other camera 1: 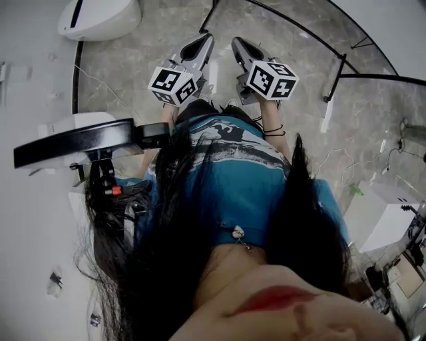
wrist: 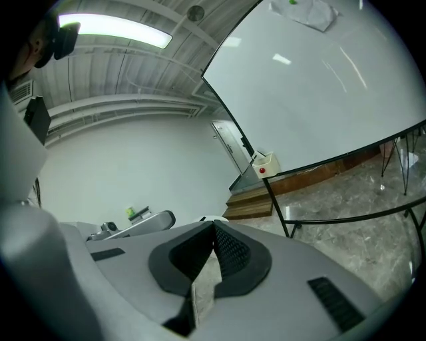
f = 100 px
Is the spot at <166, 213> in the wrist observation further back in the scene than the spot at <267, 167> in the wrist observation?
No

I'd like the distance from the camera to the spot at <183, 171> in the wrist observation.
Along the camera's viewing axis, the spot at <183, 171> in the wrist observation is 5.7 ft out.

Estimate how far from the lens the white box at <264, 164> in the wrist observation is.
Seen from the camera, the white box at <264, 164> in the wrist observation lies at a depth of 1.7 ft.

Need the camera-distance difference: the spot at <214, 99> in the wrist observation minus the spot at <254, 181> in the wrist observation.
The additional distance from the camera to the spot at <214, 99> in the wrist observation, beyond the spot at <254, 181> in the wrist observation, is 1.1 ft.

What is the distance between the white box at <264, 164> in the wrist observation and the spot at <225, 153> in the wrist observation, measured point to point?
The real-world distance between the white box at <264, 164> in the wrist observation and the spot at <225, 153> in the wrist observation is approximately 7.9 ft.

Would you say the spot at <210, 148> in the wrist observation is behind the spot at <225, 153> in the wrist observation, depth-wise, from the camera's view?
No

